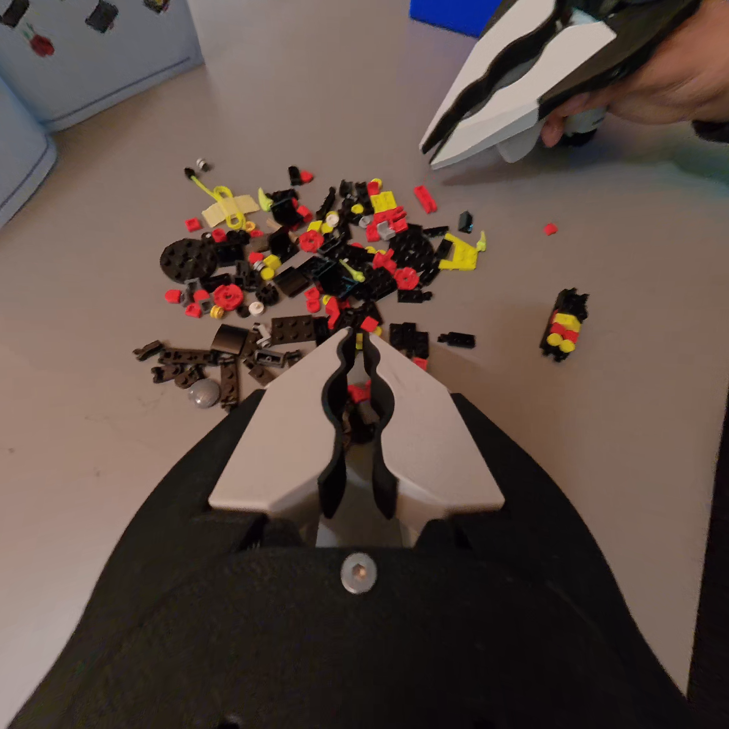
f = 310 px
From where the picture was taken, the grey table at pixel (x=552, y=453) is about 0.173 m away.
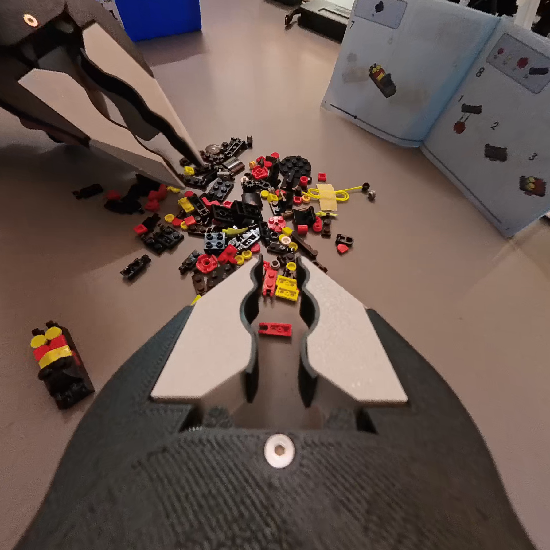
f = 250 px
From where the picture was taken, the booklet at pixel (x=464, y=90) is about 0.221 m away.
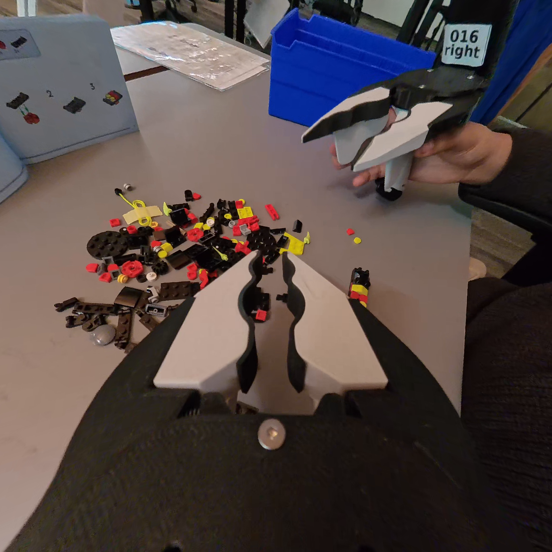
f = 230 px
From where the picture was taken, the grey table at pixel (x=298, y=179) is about 0.323 m away.
